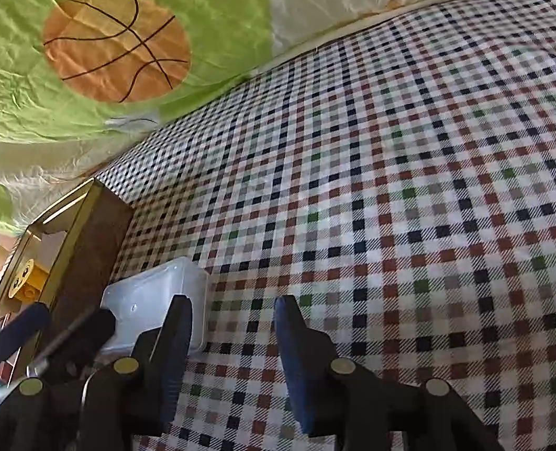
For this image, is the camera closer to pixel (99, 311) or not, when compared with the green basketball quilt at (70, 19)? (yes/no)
yes
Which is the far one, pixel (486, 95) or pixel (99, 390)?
pixel (486, 95)
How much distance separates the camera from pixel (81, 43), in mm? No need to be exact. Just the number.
250
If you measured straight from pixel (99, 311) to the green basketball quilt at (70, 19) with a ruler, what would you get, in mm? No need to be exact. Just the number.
296
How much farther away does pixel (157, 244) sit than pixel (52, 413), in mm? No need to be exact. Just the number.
189
